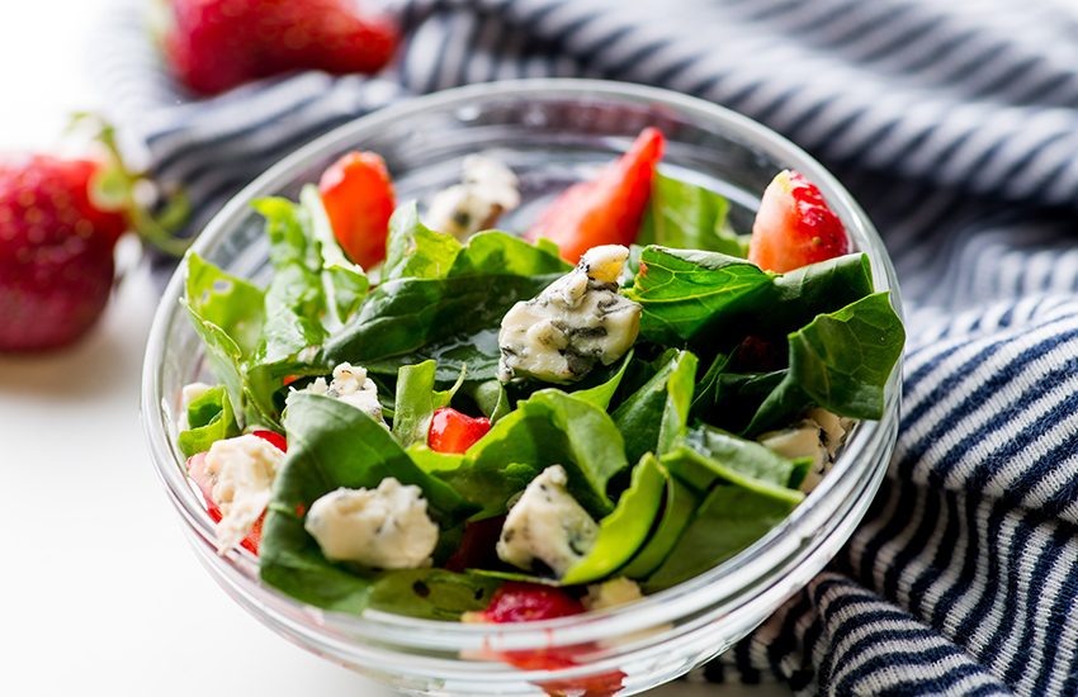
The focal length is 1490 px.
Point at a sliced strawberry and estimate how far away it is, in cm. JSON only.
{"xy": [603, 203], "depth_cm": 31.8}
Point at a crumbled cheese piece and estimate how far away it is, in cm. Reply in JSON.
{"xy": [571, 323], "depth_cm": 26.3}
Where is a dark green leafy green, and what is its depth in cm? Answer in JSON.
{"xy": [434, 322], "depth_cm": 28.1}
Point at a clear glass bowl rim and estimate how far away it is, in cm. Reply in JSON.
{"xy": [591, 624], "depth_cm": 23.4}
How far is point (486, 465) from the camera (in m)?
0.252
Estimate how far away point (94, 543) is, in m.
0.332
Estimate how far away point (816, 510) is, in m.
0.245
